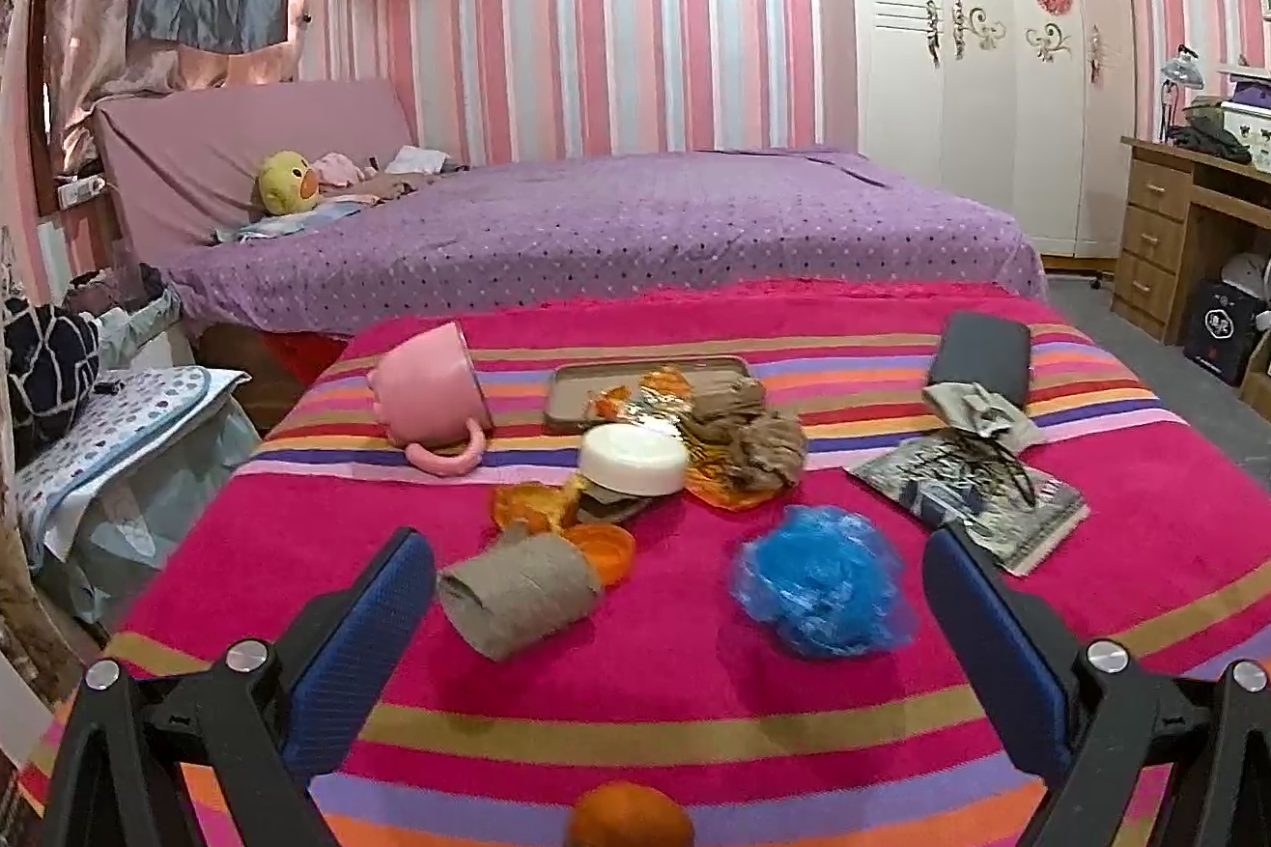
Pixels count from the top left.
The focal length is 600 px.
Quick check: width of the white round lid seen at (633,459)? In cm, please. I'd estimate 5.9 centimetres.
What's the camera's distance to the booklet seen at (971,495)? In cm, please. It's about 29.3 centimetres away.
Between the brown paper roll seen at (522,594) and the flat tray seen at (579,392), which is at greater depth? It's the flat tray.
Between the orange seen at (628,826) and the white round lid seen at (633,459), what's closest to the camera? The orange, I think.
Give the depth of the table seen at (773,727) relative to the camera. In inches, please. It's 7.6 inches away.
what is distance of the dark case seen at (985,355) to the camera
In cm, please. It's about 43.5 centimetres away.
